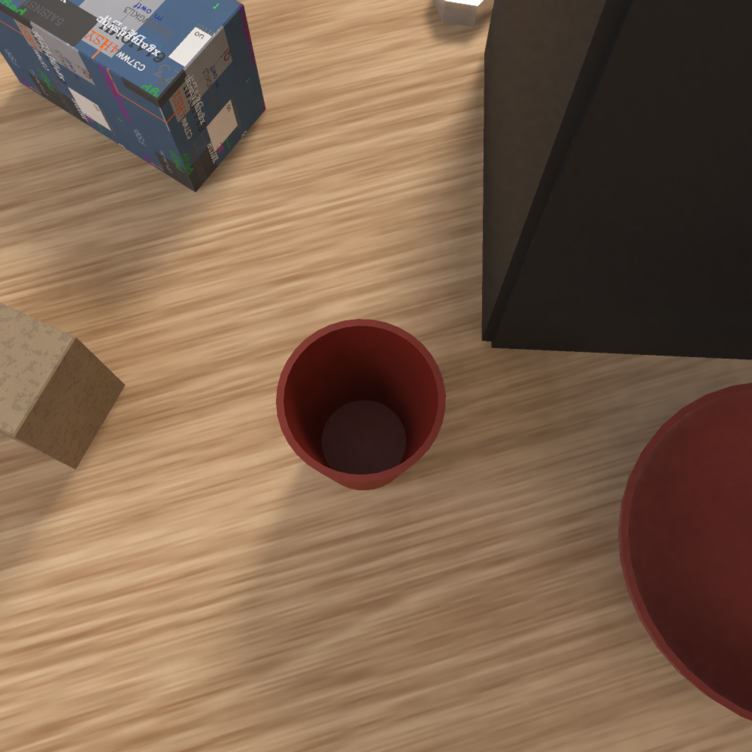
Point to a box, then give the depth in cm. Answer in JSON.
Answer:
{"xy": [143, 74], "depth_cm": 36.0}

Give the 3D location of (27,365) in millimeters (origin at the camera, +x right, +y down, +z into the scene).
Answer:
(-144, -4, 329)

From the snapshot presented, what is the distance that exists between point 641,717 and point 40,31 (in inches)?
16.27

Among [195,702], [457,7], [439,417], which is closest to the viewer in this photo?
[439,417]

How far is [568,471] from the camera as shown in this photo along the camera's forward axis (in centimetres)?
38.6

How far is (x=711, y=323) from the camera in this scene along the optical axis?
361 millimetres

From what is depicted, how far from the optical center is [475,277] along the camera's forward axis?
417 millimetres

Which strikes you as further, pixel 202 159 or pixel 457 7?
pixel 457 7

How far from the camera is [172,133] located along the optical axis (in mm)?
381

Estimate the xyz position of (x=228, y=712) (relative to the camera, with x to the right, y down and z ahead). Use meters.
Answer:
(-0.065, 0.149, 0.354)

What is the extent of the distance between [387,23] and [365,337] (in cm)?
23.2

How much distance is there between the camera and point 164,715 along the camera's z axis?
0.35 m

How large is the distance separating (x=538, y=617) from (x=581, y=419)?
98mm

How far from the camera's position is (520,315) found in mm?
363

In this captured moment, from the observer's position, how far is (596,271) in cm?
31.5

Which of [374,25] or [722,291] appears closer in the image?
[722,291]

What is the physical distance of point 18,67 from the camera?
17.02 inches

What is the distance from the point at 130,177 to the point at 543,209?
0.830ft
